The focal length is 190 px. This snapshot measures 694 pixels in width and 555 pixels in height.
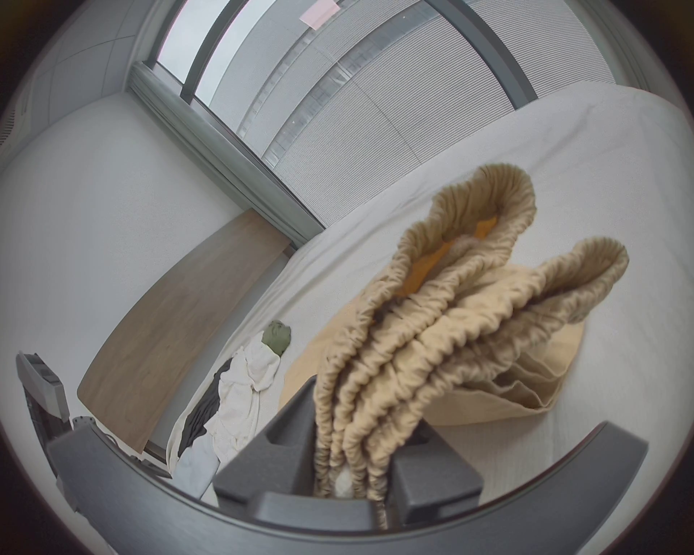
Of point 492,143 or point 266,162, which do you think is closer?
point 492,143

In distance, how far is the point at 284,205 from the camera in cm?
110.9

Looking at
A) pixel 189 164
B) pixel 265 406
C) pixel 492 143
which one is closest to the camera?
pixel 265 406

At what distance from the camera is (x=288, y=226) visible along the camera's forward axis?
3.986 feet

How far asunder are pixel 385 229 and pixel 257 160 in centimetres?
114.7

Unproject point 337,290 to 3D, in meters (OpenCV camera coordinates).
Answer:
(-0.019, 0.023, 0.374)

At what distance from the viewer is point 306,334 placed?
336 millimetres

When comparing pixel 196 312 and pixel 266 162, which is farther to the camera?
pixel 266 162

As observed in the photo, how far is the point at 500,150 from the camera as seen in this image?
0.957ft

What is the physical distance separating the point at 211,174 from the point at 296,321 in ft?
4.31

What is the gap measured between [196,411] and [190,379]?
426 mm

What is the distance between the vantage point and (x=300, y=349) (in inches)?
12.56

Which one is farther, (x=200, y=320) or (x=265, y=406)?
(x=200, y=320)

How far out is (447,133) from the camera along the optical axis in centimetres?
68.6

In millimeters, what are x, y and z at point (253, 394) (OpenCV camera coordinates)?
(-168, 208, 285)

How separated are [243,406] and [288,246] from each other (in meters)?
1.20

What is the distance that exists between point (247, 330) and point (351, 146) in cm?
103.6

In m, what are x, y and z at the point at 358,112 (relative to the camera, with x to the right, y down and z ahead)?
(0.059, -0.837, 0.755)

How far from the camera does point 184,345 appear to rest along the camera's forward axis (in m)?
0.66

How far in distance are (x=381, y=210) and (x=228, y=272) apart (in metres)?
0.87

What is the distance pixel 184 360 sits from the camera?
2.088 feet

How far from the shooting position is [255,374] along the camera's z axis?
30.8 centimetres

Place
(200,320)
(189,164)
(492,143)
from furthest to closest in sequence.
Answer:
(189,164), (200,320), (492,143)
